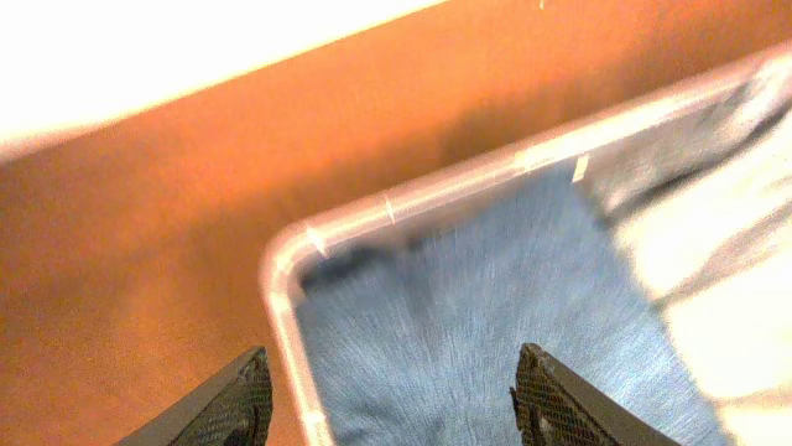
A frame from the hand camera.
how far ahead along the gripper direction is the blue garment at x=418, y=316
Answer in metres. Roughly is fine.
0.10
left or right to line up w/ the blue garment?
right
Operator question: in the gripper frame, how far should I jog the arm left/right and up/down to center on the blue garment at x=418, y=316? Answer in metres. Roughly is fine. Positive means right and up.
[0.01, -0.06]
